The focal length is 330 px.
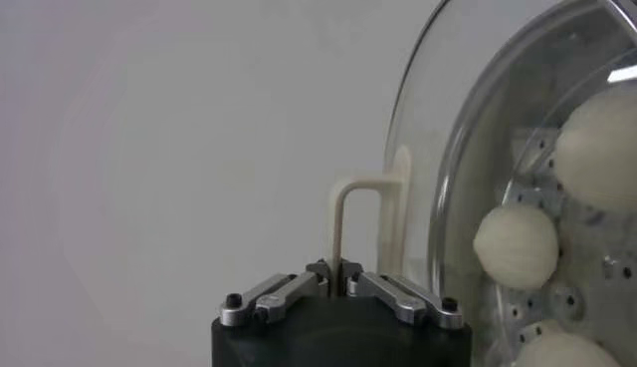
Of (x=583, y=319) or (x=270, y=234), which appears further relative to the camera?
(x=270, y=234)

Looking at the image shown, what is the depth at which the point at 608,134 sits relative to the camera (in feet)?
0.566

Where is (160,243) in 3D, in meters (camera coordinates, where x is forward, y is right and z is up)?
(0.498, -0.244, -0.090)

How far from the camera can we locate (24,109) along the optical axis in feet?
1.545

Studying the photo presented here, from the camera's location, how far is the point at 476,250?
0.292 meters

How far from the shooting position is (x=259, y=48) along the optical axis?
1.553 feet

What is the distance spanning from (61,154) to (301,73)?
373 mm

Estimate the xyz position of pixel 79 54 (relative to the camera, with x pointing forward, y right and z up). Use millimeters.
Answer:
(465, -346, 187)

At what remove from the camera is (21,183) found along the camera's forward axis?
47.9 cm

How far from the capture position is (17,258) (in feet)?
1.608

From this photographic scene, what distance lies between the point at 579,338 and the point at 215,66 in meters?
0.499

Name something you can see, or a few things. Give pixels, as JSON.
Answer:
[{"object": "round glass lid", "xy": [428, 151]}]

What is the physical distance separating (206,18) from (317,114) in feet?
0.686

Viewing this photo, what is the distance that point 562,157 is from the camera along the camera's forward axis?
0.647 feet

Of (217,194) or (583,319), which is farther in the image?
(217,194)

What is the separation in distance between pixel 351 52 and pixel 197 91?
9.15 inches

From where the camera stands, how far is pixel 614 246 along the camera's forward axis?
211 millimetres

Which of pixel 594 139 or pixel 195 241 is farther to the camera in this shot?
pixel 195 241
